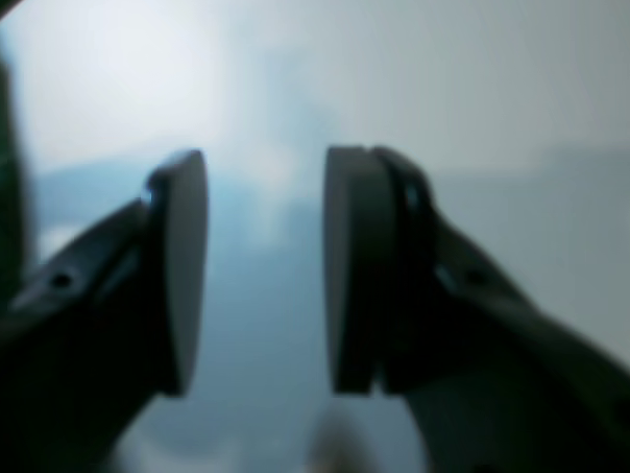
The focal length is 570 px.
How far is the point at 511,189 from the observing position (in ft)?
0.47

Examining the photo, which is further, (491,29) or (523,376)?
(491,29)

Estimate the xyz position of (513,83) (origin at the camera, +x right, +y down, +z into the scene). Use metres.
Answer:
(0.053, -0.041, 0.154)

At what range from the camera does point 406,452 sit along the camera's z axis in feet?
0.42

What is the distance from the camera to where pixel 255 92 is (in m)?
0.16

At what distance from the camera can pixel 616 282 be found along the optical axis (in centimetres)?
13.3

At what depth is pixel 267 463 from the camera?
13.1 centimetres

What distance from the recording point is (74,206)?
0.16 m

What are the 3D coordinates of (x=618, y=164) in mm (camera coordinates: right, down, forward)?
(74, -18, 142)

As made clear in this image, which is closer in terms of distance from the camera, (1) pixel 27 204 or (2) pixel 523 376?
(2) pixel 523 376

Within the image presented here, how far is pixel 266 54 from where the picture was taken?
16.8 centimetres

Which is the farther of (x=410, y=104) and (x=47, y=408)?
(x=410, y=104)

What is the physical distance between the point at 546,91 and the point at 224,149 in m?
0.09

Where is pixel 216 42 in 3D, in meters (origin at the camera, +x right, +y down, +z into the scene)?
(-0.030, -0.059, 0.173)

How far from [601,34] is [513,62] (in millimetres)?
24

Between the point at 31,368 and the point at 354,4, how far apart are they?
0.467 feet

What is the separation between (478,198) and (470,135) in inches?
0.71

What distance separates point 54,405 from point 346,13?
13.9 cm

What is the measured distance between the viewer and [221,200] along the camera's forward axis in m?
0.15

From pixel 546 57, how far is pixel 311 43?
0.212 feet

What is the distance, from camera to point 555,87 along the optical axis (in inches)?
5.99
